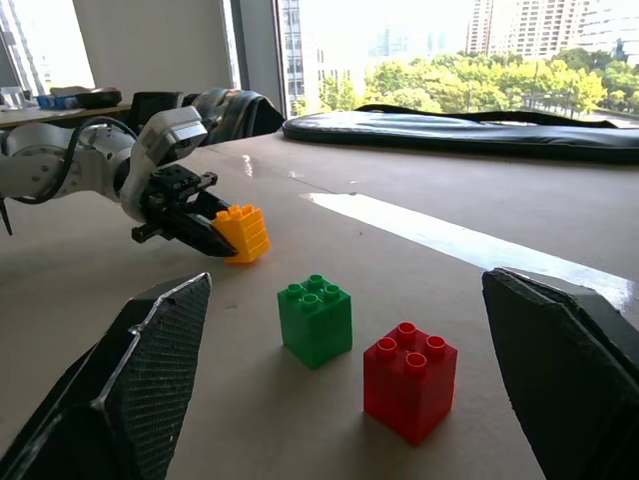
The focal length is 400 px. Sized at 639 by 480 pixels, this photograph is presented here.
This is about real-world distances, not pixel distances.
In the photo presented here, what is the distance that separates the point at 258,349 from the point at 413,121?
581 millimetres

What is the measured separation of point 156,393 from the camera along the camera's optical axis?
0.070m

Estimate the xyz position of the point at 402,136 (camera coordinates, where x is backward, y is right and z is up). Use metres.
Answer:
(-0.635, 0.144, 0.166)

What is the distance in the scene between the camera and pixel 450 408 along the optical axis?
190mm

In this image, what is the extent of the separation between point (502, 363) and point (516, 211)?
1.131 ft

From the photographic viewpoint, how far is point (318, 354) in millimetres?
222

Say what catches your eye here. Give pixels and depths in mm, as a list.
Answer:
- green cube (317, 320): 213 mm

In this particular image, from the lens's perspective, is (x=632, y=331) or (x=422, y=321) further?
(x=422, y=321)

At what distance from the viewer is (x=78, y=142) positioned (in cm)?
35.3

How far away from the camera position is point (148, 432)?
67 millimetres

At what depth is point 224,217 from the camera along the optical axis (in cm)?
32.4

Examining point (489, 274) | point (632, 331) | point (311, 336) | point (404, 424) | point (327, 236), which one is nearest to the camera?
point (632, 331)

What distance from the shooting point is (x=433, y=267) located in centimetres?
31.1

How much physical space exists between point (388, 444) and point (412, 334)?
0.050m

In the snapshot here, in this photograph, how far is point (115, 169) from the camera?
1.163ft

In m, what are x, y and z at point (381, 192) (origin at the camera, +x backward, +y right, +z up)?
(-0.467, 0.081, 0.056)

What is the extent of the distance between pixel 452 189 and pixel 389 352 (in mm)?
329

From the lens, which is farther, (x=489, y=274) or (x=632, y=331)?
(x=489, y=274)
